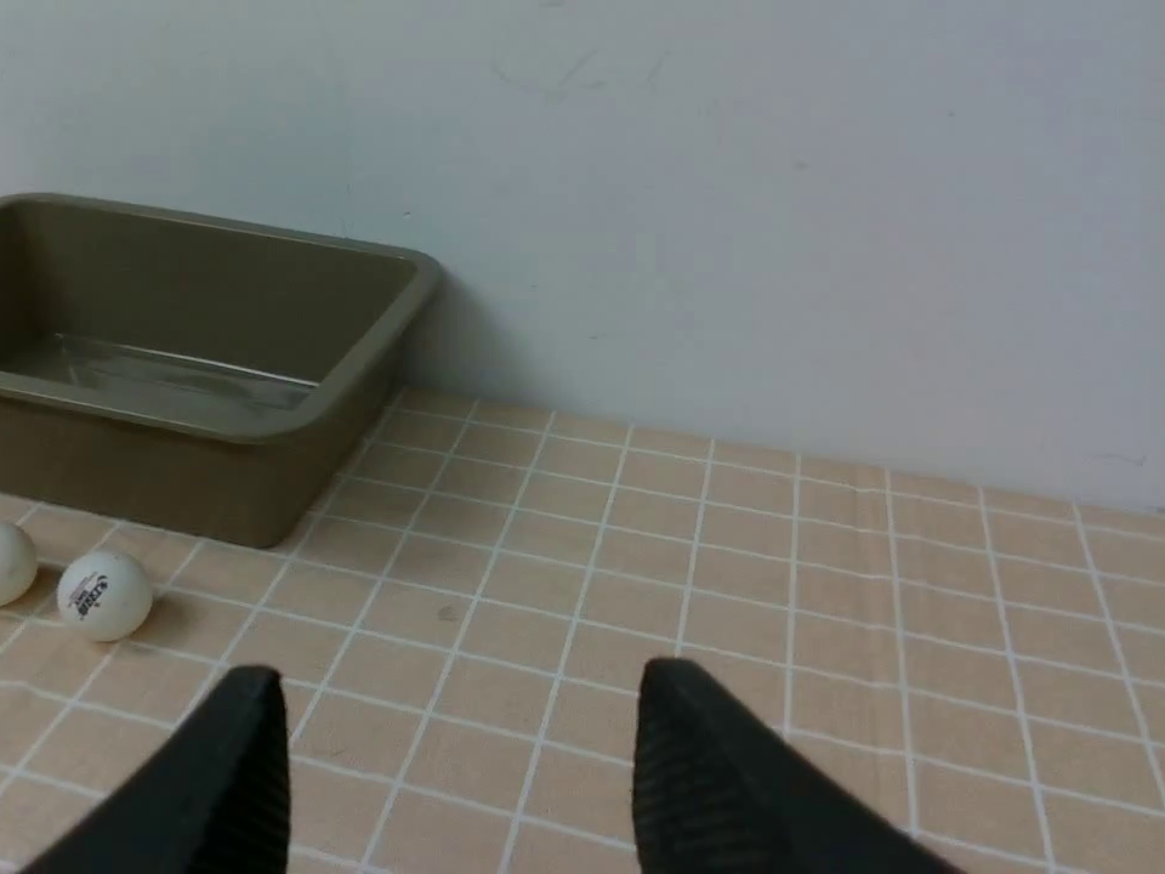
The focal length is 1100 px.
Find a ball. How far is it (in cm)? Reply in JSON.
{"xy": [103, 586], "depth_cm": 48.1}
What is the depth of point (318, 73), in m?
0.628
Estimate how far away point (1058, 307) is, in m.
0.567
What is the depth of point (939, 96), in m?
0.534
